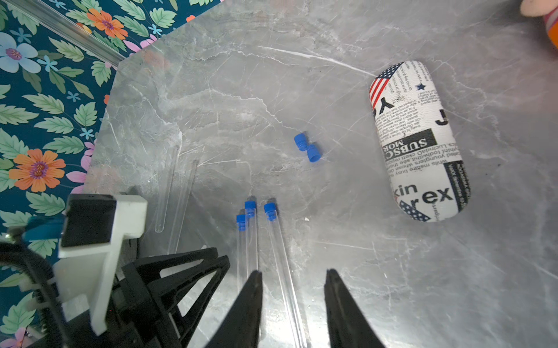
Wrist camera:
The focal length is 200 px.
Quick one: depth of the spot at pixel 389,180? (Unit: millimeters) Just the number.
197

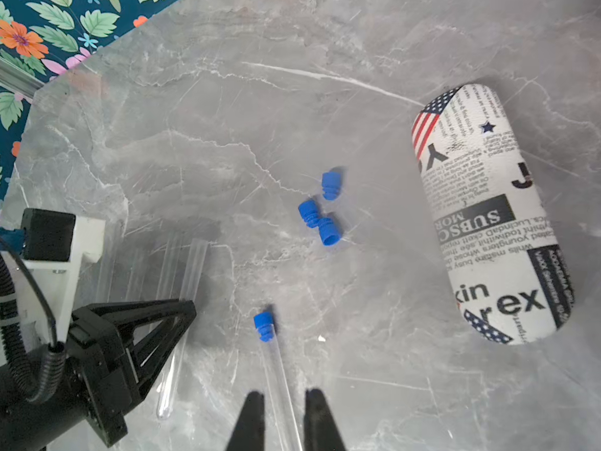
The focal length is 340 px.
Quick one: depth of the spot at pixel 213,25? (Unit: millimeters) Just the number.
455

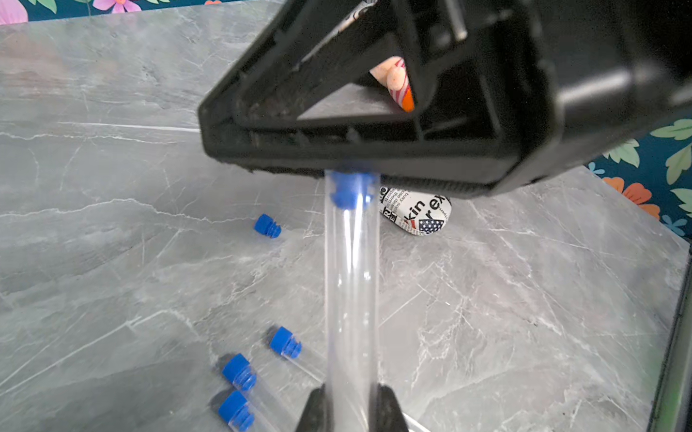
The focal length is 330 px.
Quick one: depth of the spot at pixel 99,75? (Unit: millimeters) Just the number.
365

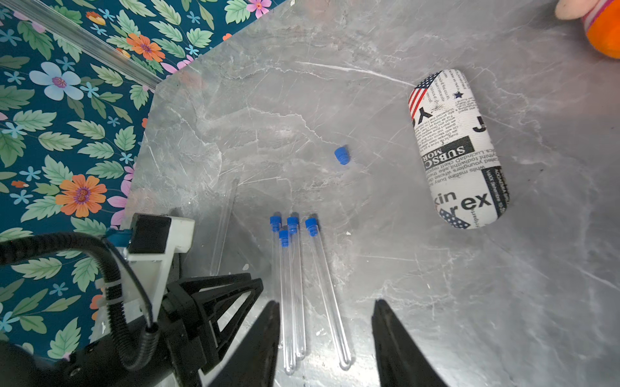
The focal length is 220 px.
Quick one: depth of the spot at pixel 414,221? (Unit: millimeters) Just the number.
238

